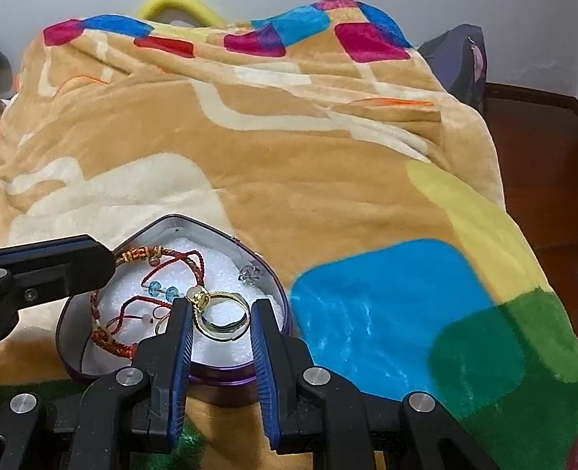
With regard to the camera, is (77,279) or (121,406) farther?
(77,279)

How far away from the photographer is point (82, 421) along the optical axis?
0.054 m

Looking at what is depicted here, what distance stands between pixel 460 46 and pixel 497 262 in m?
1.199

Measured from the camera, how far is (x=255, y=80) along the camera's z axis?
0.470m

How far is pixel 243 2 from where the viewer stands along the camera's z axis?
1.092m

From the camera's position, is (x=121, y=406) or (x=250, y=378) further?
(x=250, y=378)

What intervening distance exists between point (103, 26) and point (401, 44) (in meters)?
0.544

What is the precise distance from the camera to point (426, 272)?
177 millimetres

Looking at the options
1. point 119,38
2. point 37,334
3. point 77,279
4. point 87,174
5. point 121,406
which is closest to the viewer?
point 121,406

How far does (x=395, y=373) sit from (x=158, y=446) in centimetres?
11.0

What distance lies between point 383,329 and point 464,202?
115 millimetres

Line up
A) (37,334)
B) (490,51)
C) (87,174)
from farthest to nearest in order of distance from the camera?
(490,51)
(87,174)
(37,334)

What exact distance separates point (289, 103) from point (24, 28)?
1.566m

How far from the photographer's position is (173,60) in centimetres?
46.7

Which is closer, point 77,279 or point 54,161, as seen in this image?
point 77,279

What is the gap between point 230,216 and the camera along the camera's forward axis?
21.1 centimetres

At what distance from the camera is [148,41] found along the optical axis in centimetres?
51.2

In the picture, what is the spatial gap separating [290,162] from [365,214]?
71 mm

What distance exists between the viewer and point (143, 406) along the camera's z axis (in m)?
0.067

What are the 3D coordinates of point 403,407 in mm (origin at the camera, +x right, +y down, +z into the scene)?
(29, 39, 71)

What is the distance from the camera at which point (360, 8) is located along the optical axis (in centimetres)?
54.1

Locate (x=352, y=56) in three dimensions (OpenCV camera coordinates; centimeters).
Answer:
(11.6, -28.6, 51.1)

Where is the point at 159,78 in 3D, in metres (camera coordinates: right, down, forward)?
(-0.123, -0.157, 0.302)
